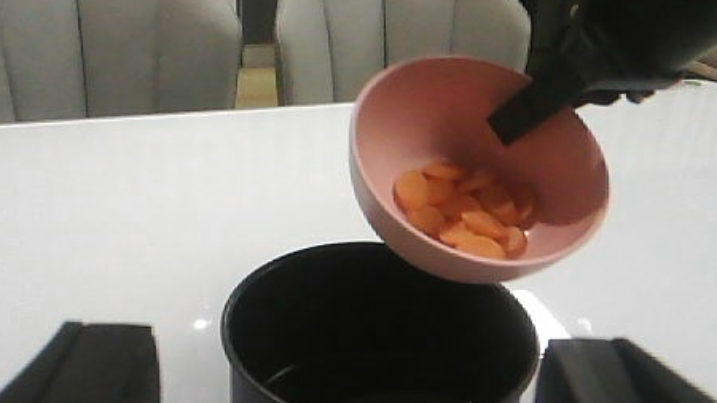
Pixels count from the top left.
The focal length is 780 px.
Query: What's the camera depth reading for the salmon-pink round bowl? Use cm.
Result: roughly 43.0 cm
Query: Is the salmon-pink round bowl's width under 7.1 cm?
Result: no
